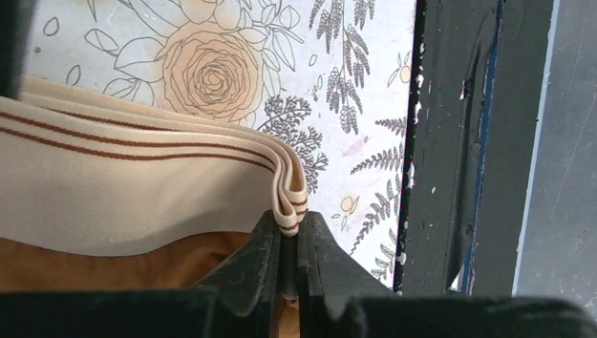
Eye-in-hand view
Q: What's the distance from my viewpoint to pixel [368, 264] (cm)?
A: Roughly 22.1 cm
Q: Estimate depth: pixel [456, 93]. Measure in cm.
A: Roughly 23.4 cm
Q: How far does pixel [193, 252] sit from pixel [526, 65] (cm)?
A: Roughly 23.9 cm
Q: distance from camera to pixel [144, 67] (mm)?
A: Roughly 143 mm
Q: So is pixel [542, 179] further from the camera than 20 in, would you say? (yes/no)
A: No
